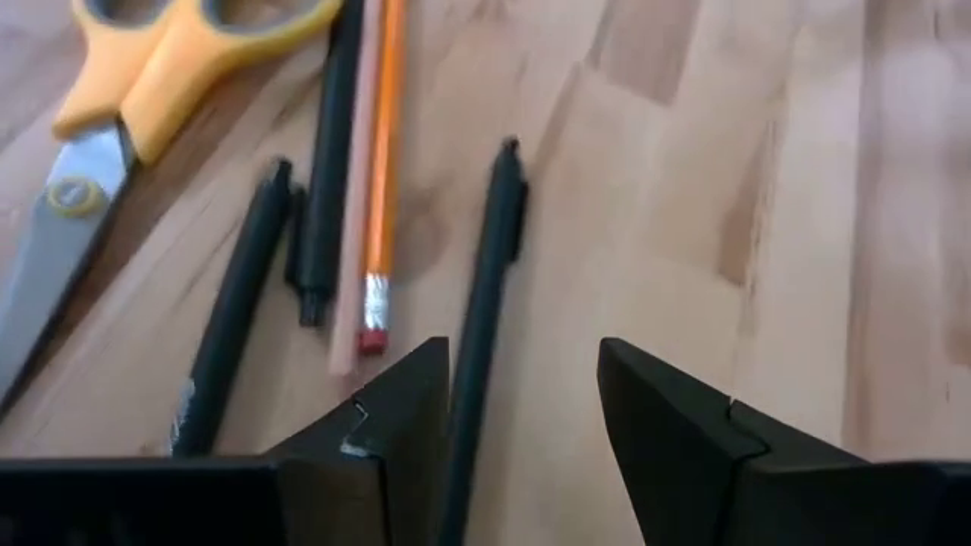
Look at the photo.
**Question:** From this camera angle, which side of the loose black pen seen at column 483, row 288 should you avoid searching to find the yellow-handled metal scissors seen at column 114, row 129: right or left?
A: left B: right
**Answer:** B

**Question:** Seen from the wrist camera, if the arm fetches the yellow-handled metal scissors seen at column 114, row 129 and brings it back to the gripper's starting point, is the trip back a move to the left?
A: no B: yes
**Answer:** A

